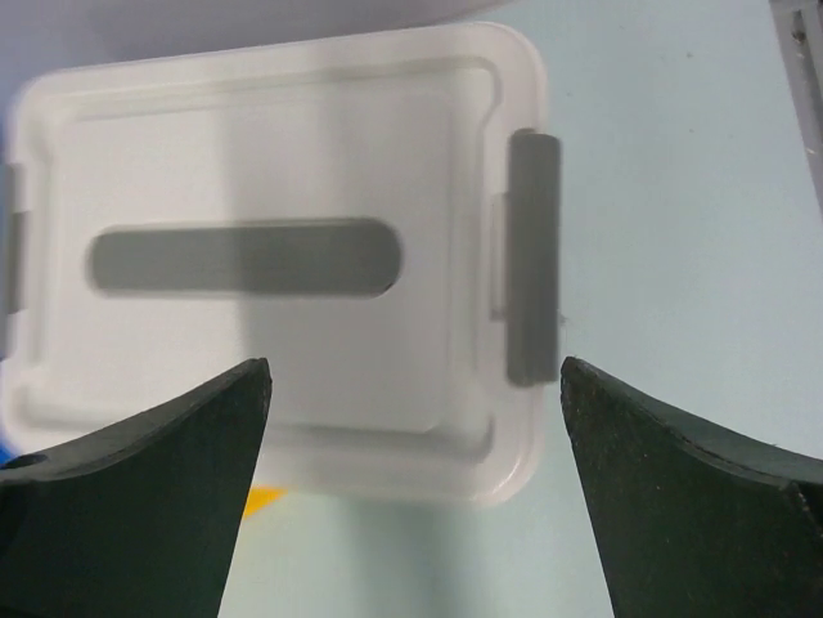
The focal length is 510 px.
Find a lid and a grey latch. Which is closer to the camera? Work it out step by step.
Lid: pixel (283, 258), depth ≈ 24.3 cm
Grey latch: pixel (531, 258), depth ≈ 21.8 cm
Compare the depths: 21.8 < 24.3
Closer: grey latch
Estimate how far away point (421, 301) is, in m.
0.227
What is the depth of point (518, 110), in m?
0.222
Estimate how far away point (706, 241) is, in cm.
33.7
